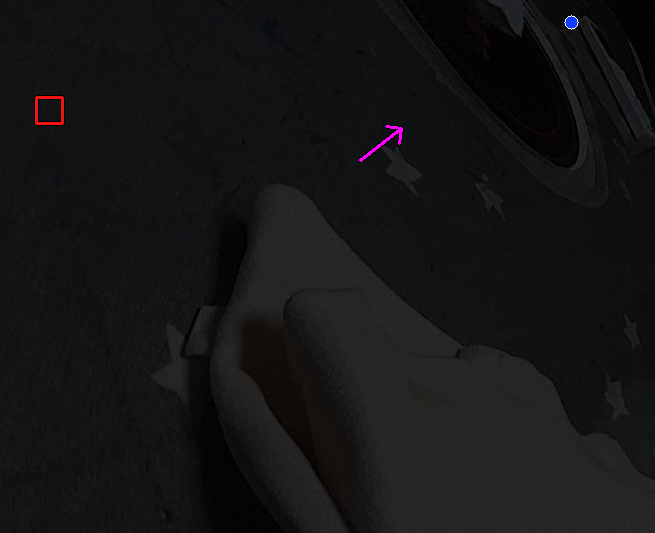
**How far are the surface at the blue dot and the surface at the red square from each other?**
65.3 cm

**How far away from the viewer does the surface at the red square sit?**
17.2 cm

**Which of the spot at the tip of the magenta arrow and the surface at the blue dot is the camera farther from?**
the surface at the blue dot

